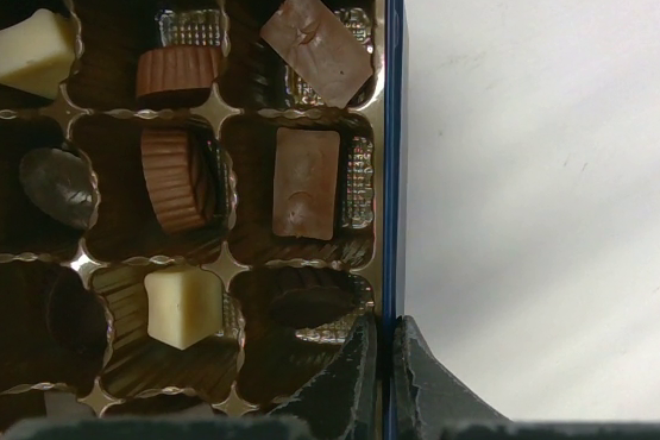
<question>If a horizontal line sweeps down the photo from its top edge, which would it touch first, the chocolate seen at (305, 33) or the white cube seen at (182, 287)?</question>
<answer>the chocolate</answer>
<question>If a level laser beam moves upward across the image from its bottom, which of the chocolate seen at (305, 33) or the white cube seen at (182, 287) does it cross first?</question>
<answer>the white cube</answer>
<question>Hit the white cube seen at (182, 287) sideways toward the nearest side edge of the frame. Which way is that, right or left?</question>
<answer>left</answer>
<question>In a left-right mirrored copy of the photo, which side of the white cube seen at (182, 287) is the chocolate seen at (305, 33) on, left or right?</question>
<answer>left</answer>
